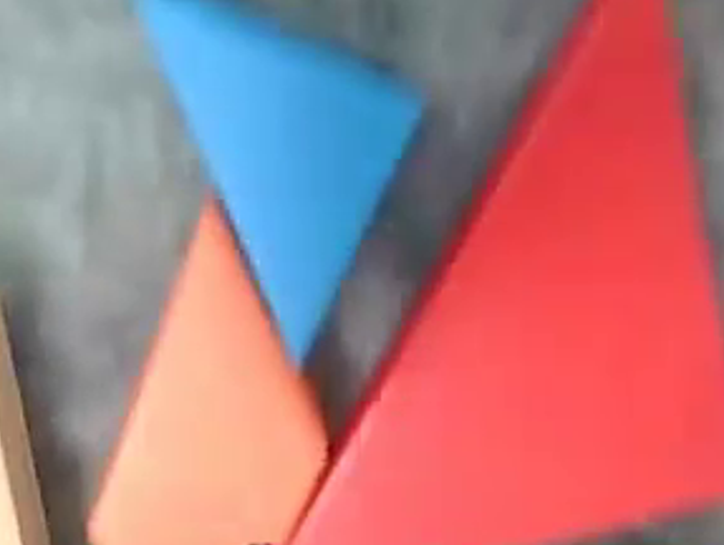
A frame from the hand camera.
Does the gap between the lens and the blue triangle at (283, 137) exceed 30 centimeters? No
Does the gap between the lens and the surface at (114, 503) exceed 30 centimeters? No
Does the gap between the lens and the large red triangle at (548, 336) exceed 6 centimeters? Yes
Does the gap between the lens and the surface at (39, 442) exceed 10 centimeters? Yes
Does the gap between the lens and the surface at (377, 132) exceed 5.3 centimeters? Yes
